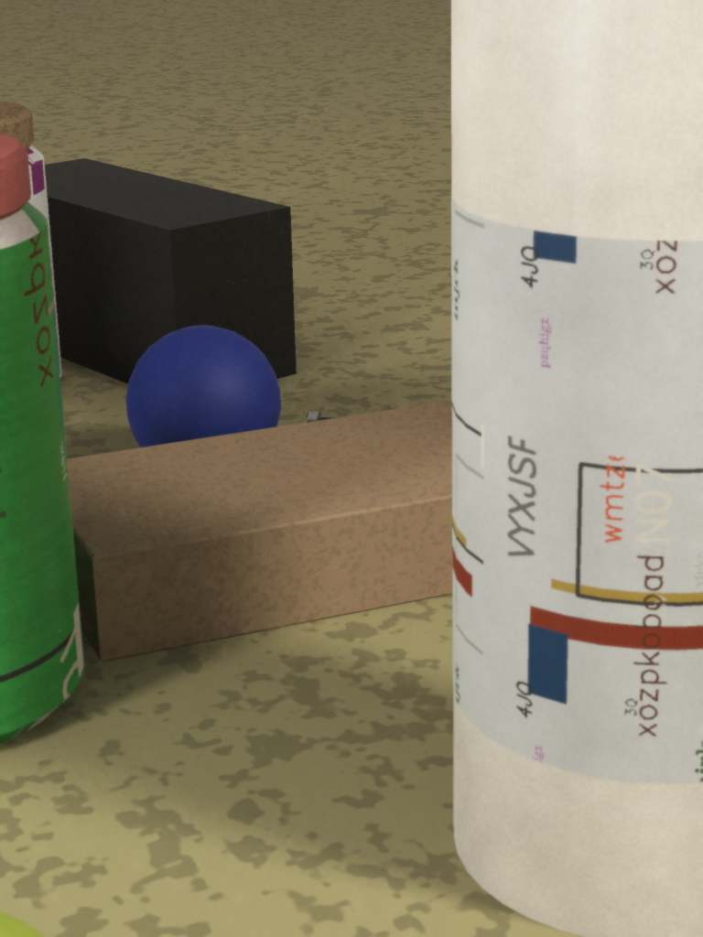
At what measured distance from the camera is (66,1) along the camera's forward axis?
2.379 m

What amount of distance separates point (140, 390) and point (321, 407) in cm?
11.9

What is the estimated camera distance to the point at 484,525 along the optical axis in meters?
0.373

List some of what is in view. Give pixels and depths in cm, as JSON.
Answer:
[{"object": "box", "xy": [262, 529], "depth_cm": 52.3}, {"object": "block", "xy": [164, 265], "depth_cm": 72.5}]

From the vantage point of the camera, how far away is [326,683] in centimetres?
50.2

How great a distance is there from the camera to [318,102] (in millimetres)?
1501

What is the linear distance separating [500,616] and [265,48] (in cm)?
155.3

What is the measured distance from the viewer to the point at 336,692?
1.630 feet

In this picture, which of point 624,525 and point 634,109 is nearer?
point 634,109

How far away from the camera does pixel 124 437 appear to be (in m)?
0.704

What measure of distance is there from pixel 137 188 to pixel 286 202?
0.330m

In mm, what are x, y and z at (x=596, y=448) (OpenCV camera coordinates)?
(48, -4, 348)

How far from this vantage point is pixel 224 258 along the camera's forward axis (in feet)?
2.419

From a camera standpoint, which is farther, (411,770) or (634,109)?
(411,770)

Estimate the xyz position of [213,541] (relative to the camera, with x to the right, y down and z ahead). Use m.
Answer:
(-0.040, 0.021, 0.518)

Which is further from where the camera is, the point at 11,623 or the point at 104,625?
the point at 104,625

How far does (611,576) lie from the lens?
35.6cm

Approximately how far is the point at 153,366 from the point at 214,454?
0.063 metres
